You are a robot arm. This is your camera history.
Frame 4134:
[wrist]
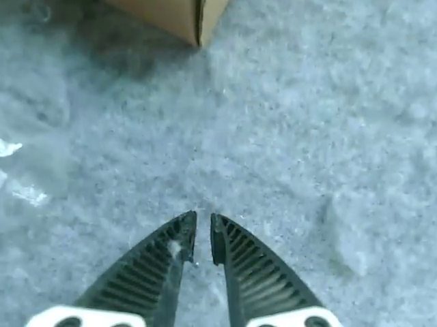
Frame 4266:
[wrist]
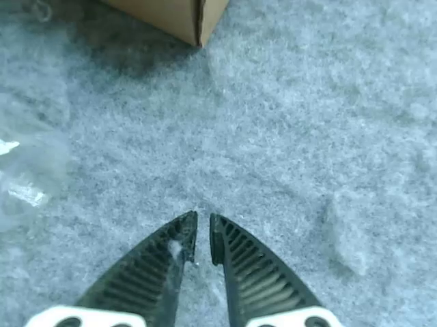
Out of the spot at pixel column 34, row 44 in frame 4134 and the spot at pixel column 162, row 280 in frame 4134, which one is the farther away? The spot at pixel column 34, row 44 in frame 4134
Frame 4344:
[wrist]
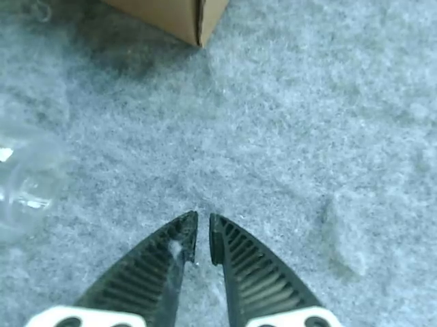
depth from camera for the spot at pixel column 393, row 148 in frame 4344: Roughly 0.141 metres
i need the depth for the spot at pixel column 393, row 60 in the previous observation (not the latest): Roughly 0.147 metres
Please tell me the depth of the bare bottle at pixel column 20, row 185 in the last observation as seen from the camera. Roughly 0.131 metres
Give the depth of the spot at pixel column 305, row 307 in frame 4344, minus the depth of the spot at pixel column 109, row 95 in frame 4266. -0.058 metres
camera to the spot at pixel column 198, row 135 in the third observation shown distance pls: Roughly 0.138 metres
